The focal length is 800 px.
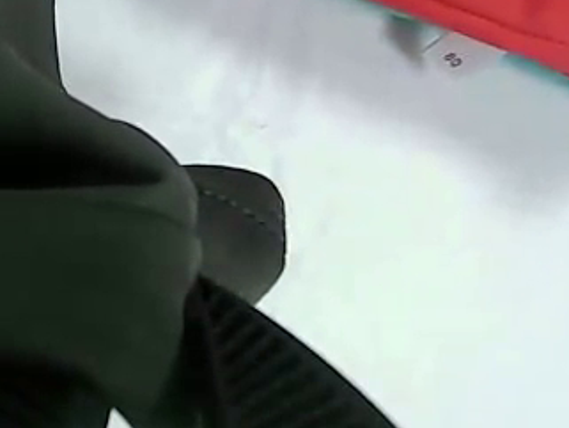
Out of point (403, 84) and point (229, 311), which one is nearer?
point (229, 311)

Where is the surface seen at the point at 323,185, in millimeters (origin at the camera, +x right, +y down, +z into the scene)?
(10, -8, 217)

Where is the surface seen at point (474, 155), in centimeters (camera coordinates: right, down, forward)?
(5.3, -1.6, 23.0)

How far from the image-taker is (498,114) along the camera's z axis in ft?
0.759

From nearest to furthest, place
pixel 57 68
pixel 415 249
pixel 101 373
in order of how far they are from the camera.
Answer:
pixel 101 373
pixel 57 68
pixel 415 249

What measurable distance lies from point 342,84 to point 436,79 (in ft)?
0.090

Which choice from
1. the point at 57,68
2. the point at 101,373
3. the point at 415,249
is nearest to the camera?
the point at 101,373

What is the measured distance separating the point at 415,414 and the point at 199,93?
10.6 cm

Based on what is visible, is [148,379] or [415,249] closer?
[148,379]

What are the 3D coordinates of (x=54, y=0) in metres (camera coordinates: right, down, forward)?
(-0.056, -0.052, 0.190)

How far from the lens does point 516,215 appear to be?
0.235 meters

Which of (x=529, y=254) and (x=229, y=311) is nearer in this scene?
(x=229, y=311)

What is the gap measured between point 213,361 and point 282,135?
108mm

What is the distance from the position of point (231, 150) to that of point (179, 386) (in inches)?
3.68

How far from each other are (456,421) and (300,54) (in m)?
0.111

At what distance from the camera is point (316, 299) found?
0.218 metres

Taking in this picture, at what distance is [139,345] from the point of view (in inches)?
4.64

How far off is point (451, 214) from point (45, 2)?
123mm

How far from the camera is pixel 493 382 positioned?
23.6 centimetres

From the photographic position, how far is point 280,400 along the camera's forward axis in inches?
4.09

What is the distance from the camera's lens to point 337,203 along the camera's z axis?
0.218 m

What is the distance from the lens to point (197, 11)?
204mm

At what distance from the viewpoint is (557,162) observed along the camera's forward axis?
0.238 metres
